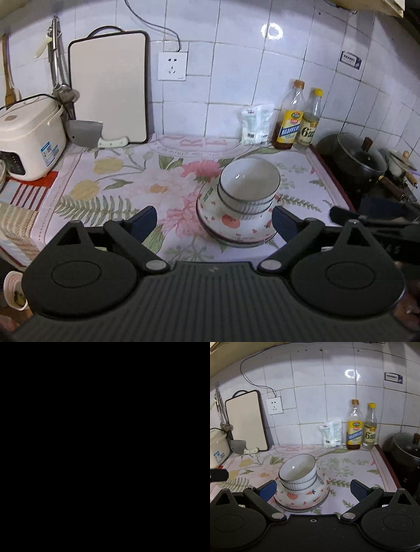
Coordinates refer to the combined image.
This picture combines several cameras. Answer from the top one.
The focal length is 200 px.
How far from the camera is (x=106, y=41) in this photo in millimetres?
434

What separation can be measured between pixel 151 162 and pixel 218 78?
333 millimetres

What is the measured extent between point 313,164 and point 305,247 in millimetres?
677

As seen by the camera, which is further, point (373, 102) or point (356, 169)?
point (373, 102)

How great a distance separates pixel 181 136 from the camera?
0.685 m

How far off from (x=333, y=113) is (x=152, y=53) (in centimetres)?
71.4

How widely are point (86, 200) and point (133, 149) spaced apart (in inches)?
9.25

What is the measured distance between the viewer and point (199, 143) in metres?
0.669

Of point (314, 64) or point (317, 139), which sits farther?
point (317, 139)

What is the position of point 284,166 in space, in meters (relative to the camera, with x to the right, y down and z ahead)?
(0.241, 0.012, 0.624)

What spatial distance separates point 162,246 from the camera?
376 millimetres

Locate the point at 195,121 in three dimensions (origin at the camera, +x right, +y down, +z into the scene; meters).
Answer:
(-0.055, -0.144, 0.671)

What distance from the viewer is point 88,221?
0.385 meters

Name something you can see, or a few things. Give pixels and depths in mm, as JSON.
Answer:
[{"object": "counter", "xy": [118, 179], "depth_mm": 503}]

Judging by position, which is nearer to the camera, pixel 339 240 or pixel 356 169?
pixel 339 240

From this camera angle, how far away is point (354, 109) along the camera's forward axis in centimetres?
66.9

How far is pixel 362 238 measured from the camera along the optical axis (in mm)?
65

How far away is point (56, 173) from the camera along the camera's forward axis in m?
0.476
